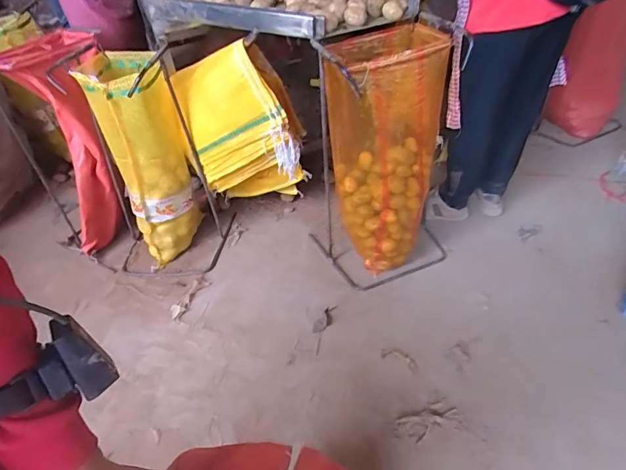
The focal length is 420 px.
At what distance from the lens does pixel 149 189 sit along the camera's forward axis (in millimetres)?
1381

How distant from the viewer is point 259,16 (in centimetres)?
110.8

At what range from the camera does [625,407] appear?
3.455 feet

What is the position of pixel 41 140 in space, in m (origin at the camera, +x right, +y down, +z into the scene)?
(-1.377, -0.481, 2.120)

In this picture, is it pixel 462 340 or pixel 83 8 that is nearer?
pixel 462 340

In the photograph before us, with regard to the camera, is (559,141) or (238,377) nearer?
(238,377)

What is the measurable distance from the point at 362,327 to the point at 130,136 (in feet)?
3.007

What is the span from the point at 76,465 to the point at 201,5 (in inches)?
47.04

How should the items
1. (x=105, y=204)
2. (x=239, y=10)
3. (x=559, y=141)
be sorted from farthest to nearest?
(x=559, y=141) > (x=105, y=204) > (x=239, y=10)

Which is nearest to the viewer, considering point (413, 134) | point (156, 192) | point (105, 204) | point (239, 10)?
point (239, 10)

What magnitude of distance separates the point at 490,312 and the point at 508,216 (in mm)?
462

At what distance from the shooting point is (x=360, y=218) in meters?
1.330

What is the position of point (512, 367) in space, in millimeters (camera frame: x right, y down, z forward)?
(545, 363, 1142)

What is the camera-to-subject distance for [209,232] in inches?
64.93

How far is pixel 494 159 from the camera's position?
4.886ft

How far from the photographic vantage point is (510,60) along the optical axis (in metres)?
1.137

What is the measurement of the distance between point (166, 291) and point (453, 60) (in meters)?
1.188

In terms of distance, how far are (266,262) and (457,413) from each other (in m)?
0.778

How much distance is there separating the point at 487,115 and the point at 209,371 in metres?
1.189

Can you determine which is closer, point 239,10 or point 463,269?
point 239,10

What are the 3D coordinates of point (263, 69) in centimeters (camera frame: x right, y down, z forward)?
(-15.7, -52.5, 132.5)

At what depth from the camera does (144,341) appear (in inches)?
55.43

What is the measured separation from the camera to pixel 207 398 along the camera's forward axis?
1.206m
